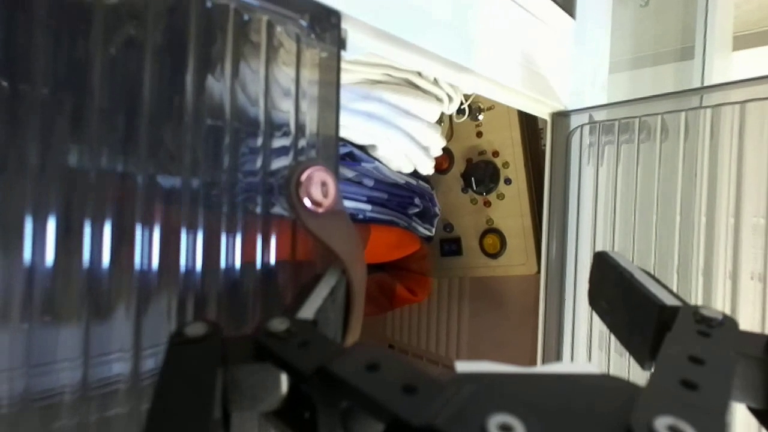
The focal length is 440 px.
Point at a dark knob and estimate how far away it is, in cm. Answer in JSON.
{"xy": [482, 176], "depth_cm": 34.1}
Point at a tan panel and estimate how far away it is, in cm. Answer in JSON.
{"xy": [510, 252], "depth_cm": 32.8}
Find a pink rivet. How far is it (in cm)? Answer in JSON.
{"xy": [319, 189], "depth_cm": 16.6}
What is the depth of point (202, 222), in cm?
14.0
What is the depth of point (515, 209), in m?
0.324
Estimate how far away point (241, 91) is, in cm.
14.9
